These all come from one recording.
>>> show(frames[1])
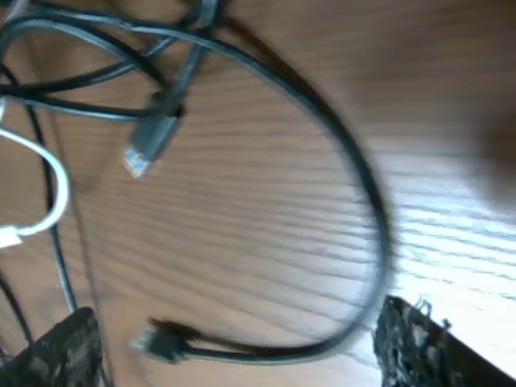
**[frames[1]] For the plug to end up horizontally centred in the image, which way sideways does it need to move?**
Right

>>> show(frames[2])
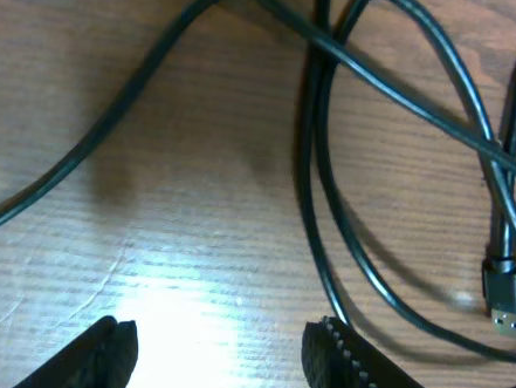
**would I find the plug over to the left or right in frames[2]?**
Right

